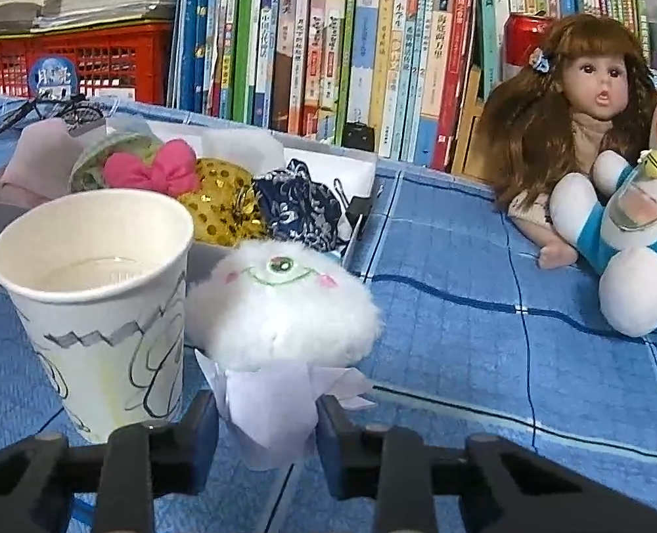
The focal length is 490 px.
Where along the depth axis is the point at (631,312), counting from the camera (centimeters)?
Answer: About 25.3 cm.
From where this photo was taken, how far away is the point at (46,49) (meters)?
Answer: 0.567 m from the camera.
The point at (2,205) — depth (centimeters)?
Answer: 28.4 cm.
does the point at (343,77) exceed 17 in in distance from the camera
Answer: Yes
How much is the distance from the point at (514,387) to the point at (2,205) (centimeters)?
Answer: Straight line: 34.6 cm.
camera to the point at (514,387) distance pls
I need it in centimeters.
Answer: Looks like 24.8 cm.
